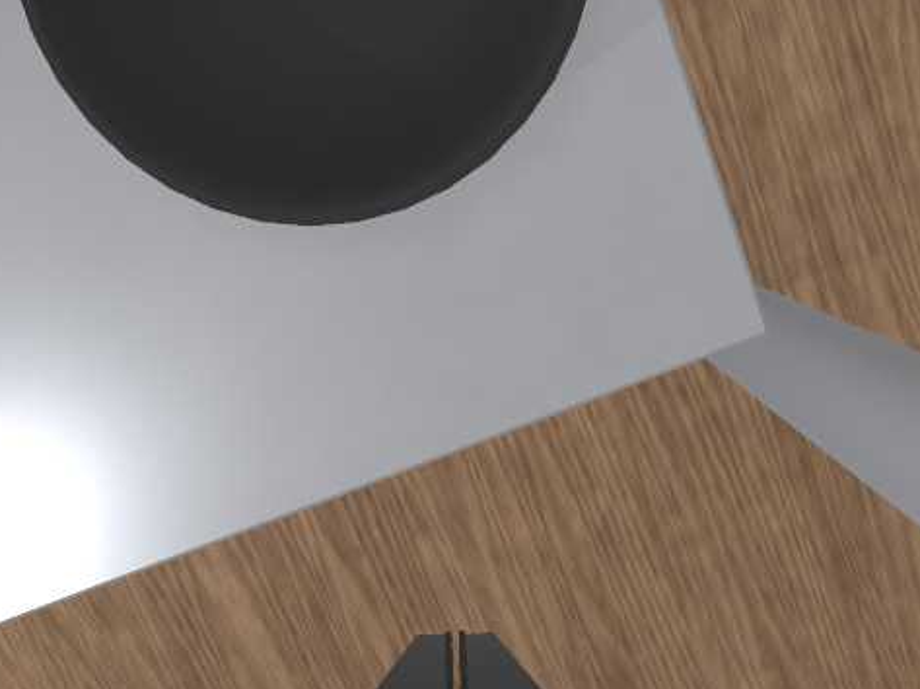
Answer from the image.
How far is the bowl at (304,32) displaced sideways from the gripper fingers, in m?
0.05 m left
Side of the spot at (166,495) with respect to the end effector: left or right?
left
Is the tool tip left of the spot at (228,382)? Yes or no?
no
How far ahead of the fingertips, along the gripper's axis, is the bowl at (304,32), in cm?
20 cm
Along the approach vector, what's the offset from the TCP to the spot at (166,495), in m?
0.20 m
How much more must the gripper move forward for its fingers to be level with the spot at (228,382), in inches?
8 in
